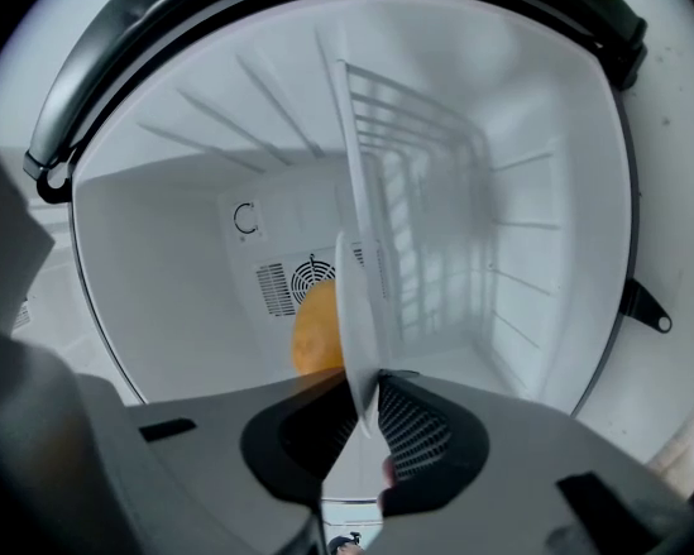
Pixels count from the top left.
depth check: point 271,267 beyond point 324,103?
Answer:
yes
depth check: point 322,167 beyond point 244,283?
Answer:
no
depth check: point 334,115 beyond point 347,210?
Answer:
no
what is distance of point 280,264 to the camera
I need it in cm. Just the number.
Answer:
29
